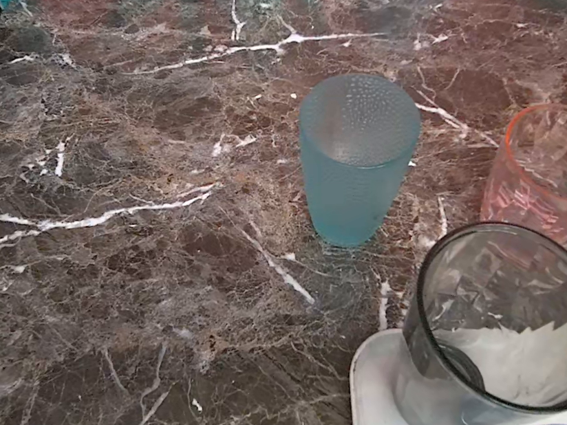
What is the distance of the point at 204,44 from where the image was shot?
20.47 inches

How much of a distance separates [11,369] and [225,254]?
173mm

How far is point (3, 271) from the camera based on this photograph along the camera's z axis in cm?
38.1

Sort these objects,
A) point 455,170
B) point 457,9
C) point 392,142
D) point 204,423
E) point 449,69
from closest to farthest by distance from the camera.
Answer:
point 392,142 < point 204,423 < point 455,170 < point 449,69 < point 457,9

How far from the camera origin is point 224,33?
0.530m

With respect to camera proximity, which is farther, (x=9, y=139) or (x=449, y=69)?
(x=449, y=69)

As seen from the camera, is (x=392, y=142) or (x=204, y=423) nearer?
(x=392, y=142)

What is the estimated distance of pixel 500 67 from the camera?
490 millimetres

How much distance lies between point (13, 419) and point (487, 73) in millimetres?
511

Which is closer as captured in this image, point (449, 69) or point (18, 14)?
point (449, 69)

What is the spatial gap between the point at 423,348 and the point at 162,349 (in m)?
0.209

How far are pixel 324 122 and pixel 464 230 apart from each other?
118 millimetres

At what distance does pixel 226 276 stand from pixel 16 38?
0.386m

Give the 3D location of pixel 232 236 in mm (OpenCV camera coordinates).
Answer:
(-44, 19, 392)

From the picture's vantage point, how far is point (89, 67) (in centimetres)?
50.7

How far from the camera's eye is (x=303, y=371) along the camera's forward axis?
0.334 metres

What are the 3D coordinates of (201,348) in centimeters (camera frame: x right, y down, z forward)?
(-6.1, 9.4, 34.5)

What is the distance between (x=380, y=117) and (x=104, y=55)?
353 millimetres

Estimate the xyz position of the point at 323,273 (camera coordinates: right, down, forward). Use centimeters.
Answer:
(3.2, 4.5, 37.3)

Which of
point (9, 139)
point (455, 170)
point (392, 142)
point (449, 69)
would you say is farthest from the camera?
point (449, 69)

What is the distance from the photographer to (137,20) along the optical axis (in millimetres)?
546

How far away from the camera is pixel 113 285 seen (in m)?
0.373

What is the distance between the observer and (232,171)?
428 millimetres
